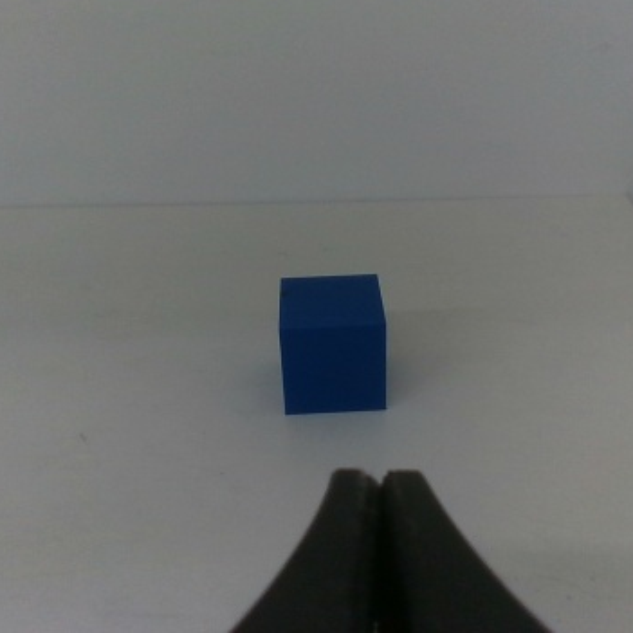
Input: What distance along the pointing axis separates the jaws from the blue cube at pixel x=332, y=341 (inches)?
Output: 10.0 inches
